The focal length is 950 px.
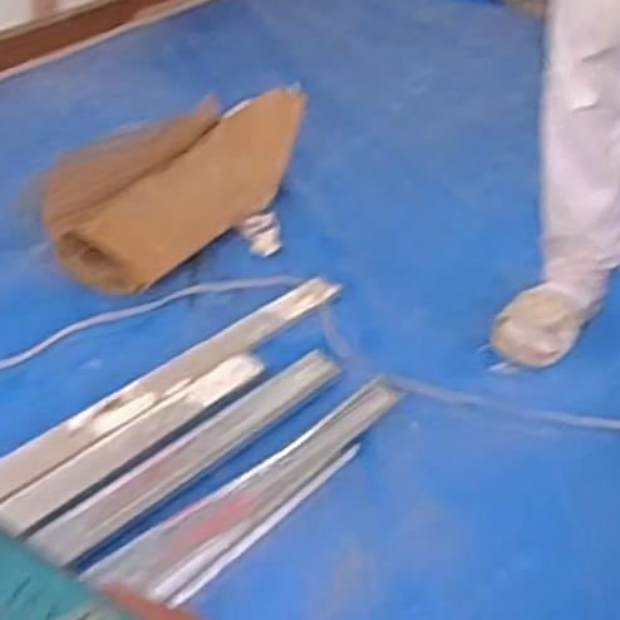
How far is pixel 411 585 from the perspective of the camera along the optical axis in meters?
1.07

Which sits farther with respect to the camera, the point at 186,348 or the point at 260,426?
the point at 186,348

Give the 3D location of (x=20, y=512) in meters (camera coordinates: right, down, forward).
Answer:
(-0.334, 0.234, 1.074)

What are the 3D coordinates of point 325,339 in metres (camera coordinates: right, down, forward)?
(0.020, 0.043, 1.411)

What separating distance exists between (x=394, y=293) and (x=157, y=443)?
0.48 metres

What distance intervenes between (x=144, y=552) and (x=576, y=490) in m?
0.51

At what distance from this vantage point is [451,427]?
1.26 metres

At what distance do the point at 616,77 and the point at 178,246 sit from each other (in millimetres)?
682

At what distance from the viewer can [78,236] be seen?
4.794ft

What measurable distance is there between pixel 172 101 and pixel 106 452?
1162mm

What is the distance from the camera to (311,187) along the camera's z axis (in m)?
1.87

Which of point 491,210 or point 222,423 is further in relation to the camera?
point 491,210

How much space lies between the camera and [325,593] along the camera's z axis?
3.431ft

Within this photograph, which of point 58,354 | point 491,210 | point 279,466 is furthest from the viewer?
point 491,210

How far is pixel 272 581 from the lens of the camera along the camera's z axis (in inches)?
41.09

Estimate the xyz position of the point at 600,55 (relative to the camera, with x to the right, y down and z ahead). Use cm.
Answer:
(37.8, -33.5, 129.5)

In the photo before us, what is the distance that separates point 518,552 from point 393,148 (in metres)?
1.18

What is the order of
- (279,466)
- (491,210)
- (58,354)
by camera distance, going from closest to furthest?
1. (279,466)
2. (58,354)
3. (491,210)

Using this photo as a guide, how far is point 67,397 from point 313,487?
41.1cm

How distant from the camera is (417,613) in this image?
103.5cm

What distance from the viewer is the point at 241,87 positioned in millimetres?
2183

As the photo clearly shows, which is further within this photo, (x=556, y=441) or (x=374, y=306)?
(x=374, y=306)

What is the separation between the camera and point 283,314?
57.77 inches
